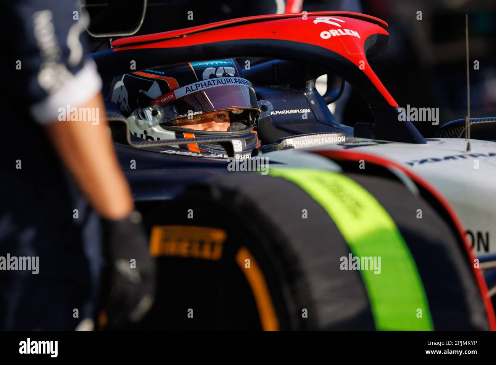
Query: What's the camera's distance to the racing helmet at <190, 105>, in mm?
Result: 2173 millimetres
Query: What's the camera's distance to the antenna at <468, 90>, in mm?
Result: 1777 millimetres
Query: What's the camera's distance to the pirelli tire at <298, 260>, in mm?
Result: 1271 millimetres
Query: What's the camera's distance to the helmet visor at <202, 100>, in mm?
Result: 2173 millimetres
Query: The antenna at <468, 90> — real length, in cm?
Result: 25.5 centimetres
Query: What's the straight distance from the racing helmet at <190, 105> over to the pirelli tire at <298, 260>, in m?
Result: 0.964 metres
